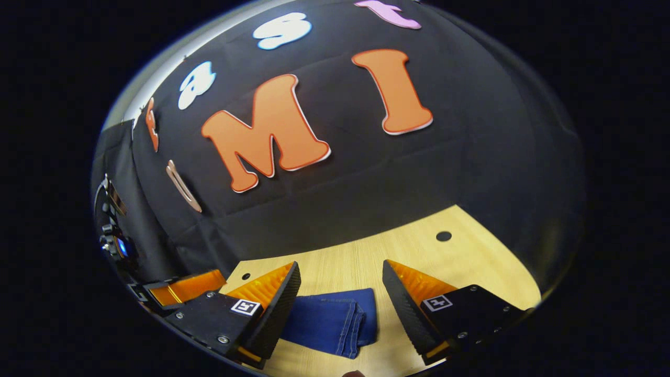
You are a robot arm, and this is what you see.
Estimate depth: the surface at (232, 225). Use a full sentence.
The z-distance from the camera to the surface at (232, 225) is 59.8 cm.

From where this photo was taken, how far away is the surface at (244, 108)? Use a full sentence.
From where the picture was taken, the surface at (244, 108) is about 37.4 cm away.

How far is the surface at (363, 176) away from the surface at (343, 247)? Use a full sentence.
The vector from the surface at (363, 176) to the surface at (343, 247) has a length of 34.2 cm.

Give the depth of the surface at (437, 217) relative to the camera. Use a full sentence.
In this image, the depth of the surface at (437, 217) is roughly 56.0 cm.

